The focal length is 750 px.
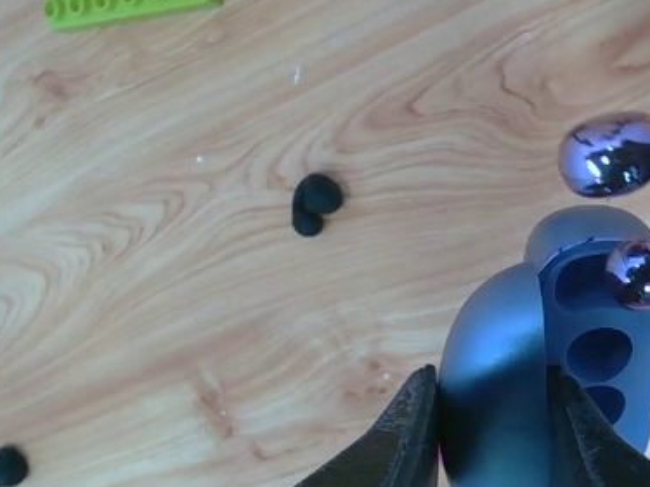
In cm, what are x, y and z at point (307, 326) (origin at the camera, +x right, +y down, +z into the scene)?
(-0.7, 3.7, 34.4)

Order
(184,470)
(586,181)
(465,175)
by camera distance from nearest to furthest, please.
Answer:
1. (586,181)
2. (465,175)
3. (184,470)

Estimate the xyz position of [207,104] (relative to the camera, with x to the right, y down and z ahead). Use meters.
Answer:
(-0.051, -0.062, 0.368)

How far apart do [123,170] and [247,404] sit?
0.129m

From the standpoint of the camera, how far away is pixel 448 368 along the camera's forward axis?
0.128m

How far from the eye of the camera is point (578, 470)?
93 mm

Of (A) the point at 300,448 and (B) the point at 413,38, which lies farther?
(A) the point at 300,448

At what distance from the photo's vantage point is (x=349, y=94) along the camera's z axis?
12.87 inches

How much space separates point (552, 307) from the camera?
131 millimetres

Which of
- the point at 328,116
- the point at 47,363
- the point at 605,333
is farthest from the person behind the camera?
the point at 47,363

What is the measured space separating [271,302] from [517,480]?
0.236 meters

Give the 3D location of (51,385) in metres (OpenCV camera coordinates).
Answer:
(-0.141, 0.077, 0.436)

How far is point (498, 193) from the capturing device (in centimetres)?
29.2

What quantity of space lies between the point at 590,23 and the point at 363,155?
107 mm

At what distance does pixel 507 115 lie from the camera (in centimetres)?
28.9

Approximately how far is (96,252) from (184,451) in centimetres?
10.9

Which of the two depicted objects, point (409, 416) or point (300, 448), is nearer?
point (409, 416)

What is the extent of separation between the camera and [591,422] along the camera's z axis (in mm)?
108

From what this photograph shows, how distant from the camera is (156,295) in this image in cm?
39.1

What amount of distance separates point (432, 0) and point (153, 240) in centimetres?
17.8

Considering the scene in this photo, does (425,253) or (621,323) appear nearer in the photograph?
(621,323)

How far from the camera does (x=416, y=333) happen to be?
314mm

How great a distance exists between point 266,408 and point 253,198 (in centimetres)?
9.7
